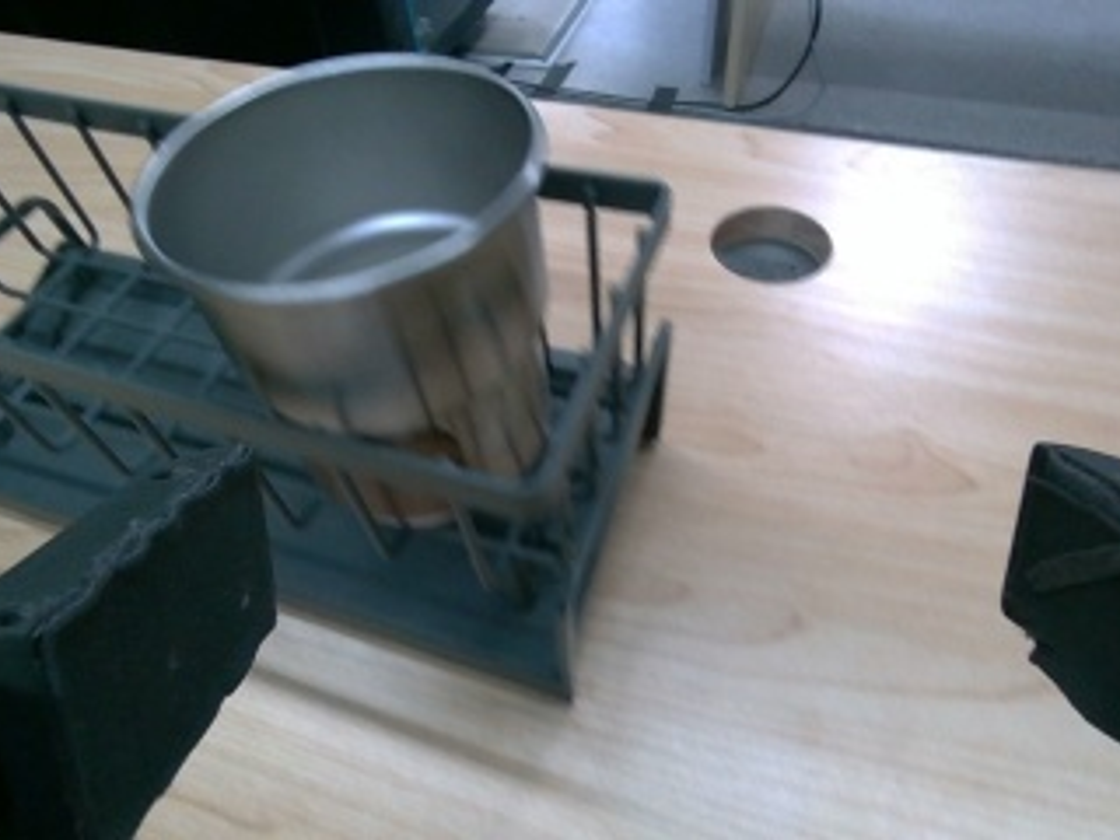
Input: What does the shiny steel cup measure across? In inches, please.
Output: 2.7 inches
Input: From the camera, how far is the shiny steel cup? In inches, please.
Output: 7.3 inches
